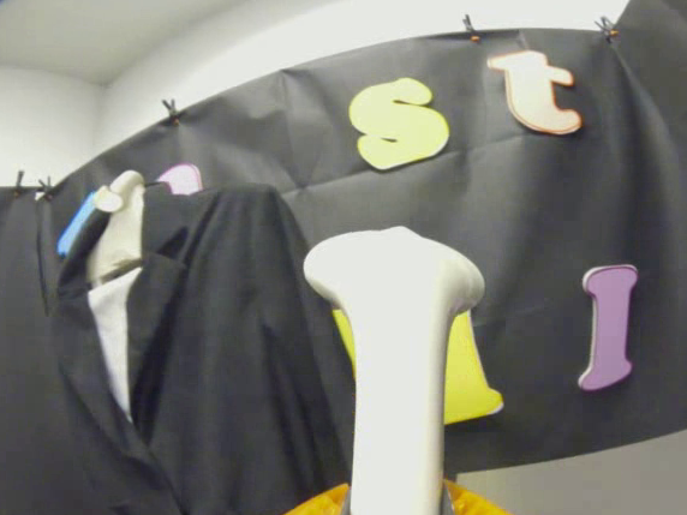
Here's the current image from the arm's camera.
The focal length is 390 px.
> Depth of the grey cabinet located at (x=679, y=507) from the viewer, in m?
0.208
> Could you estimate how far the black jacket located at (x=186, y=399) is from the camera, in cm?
33.9
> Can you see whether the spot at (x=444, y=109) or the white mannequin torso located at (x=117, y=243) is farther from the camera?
spot at (x=444, y=109)
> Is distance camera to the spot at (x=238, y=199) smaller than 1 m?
Yes.
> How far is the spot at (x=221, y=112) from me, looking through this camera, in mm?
1001
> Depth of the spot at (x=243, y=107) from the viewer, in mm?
986
